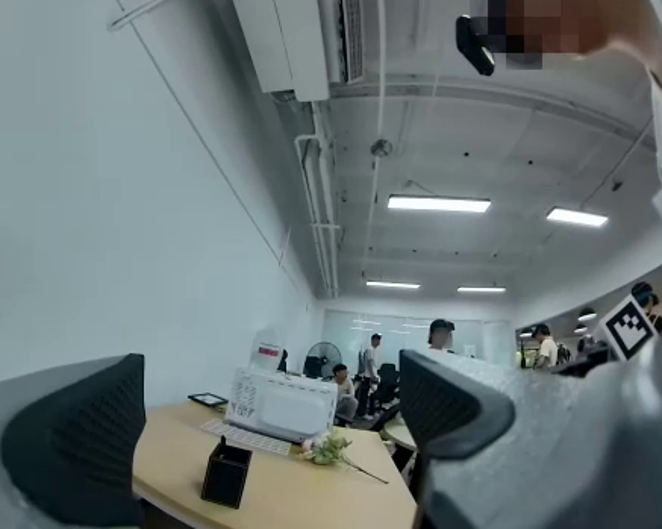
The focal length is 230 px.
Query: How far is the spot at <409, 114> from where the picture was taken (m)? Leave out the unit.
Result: 2.354
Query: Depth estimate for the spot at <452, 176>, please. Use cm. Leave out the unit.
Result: 323.6
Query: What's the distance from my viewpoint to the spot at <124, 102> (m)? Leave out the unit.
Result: 0.521
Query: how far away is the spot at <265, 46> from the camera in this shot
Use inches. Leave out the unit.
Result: 42.6
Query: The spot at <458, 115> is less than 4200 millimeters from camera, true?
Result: Yes
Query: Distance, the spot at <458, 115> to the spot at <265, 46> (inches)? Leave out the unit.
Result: 90.1
